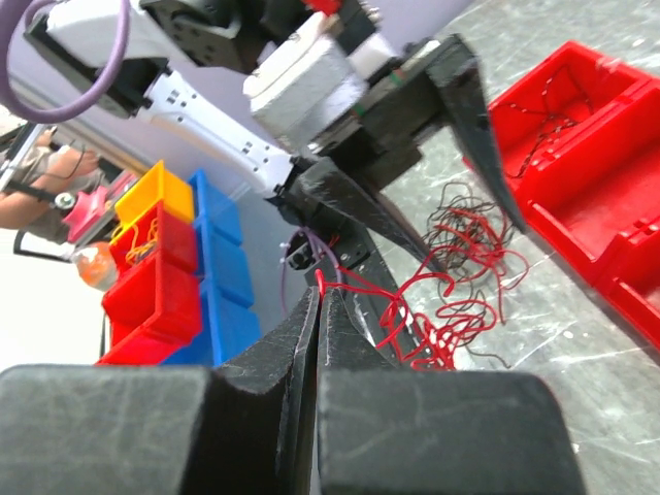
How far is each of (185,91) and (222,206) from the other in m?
0.349

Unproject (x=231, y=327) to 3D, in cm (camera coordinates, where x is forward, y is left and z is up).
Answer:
(58.6, 15.5, -11.8)

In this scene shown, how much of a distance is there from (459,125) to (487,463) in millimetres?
202

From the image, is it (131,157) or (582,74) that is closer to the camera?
(582,74)

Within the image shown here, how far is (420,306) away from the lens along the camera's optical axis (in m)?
0.526

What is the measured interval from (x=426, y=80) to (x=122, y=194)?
1250 millimetres

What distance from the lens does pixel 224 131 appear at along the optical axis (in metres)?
0.519

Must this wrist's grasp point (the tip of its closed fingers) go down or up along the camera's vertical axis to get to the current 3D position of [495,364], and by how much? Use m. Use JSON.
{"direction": "down", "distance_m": 0.111}

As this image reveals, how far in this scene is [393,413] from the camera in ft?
0.102

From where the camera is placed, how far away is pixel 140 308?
61.8 centimetres

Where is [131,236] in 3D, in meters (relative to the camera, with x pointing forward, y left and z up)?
(0.672, 0.345, 0.015)

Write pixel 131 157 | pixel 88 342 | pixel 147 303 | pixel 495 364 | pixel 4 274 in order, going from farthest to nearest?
1. pixel 88 342
2. pixel 4 274
3. pixel 131 157
4. pixel 147 303
5. pixel 495 364

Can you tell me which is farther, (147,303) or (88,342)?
(88,342)

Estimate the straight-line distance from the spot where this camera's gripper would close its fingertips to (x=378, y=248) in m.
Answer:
0.467

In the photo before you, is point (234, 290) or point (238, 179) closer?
point (234, 290)

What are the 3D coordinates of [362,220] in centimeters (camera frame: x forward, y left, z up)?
(23.9, -1.4, 1.5)

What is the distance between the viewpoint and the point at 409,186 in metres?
0.630

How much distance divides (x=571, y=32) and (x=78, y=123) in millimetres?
820

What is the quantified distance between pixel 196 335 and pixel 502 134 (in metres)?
0.496

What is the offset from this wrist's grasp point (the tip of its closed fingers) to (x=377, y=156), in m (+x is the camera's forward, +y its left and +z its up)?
(0.095, -0.029, 0.073)

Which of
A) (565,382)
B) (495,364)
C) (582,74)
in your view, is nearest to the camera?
(565,382)

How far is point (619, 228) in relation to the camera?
0.429 metres

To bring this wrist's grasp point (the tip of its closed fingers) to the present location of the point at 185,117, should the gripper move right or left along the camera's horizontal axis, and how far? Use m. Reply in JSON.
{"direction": "left", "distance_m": 0.180}

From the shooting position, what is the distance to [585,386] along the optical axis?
38.5cm

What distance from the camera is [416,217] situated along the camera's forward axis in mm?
596

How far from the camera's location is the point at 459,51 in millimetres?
184
